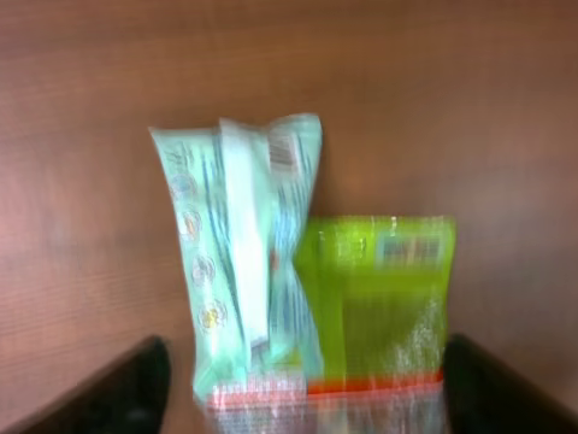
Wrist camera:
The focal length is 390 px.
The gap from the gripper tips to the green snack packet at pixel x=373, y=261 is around 0.13 metres.
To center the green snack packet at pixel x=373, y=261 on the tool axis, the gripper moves 0.04 metres to the right and 0.05 metres down.
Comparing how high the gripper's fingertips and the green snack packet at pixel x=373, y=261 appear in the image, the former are lower.
